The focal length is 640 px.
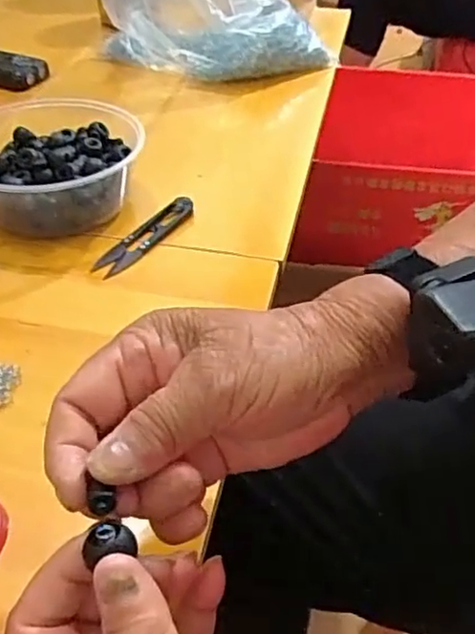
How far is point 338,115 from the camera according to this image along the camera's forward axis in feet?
3.753

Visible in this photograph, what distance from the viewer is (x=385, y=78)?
1.121m

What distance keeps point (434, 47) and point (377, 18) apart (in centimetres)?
15.8

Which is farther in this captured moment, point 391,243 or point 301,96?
point 391,243

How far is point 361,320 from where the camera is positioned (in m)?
0.254

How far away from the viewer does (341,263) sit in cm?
93.1

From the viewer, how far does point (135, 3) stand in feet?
2.351

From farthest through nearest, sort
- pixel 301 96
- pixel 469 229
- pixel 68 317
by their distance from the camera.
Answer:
pixel 301 96, pixel 68 317, pixel 469 229

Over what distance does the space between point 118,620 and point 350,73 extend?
3.497 ft

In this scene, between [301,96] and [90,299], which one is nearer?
[90,299]

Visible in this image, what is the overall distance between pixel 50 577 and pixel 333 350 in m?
0.131

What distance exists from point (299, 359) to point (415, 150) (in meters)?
1.054

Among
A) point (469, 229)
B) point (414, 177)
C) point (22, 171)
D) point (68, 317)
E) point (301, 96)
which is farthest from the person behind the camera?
point (414, 177)

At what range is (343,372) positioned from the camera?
24.9 cm

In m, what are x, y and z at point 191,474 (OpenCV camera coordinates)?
(-0.017, 0.057, 0.230)

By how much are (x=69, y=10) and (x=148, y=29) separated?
0.216 meters

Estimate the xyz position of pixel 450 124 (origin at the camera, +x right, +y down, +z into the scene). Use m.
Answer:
(0.391, -0.353, 1.174)

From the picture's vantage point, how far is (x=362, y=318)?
25.5 cm

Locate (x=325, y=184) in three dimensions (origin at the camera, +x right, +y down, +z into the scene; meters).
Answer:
(0.120, -0.180, 0.868)

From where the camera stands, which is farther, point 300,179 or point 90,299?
point 300,179

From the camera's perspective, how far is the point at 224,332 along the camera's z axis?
241 millimetres

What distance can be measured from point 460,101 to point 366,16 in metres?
0.425

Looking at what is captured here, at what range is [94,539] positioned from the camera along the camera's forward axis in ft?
0.691
